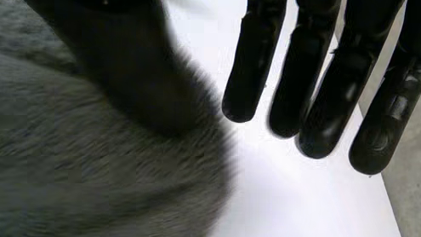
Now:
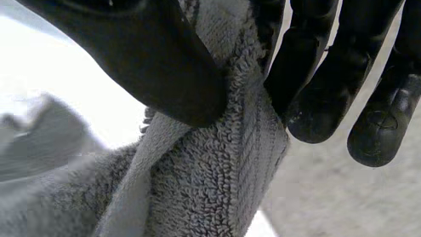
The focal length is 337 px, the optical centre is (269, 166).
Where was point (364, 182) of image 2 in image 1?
out of view
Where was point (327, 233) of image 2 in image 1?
out of view
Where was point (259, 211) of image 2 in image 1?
[386, 196]
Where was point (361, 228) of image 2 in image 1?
out of view
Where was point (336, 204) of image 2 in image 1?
out of view
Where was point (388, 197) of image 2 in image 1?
out of view
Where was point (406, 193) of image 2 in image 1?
out of view
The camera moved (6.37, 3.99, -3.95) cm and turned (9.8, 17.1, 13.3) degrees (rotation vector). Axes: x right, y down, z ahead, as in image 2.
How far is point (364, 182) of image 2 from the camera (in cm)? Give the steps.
In image 1: out of view, so can't triangulate
Depth by eye ≈ 58.8 cm
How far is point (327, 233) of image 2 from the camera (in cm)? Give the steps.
In image 1: out of view, so can't triangulate
Depth by eye ≈ 60.9 cm
